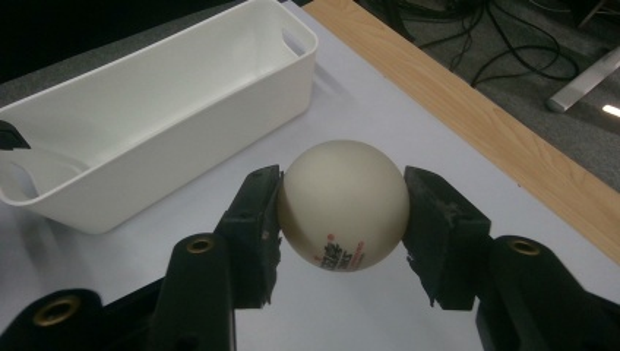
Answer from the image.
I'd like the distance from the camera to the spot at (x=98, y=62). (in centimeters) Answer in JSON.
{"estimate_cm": 128.8}
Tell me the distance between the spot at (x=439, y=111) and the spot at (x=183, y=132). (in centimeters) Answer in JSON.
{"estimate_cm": 31.0}
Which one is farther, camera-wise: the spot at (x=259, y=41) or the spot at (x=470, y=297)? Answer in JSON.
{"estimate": "spot at (x=259, y=41)"}
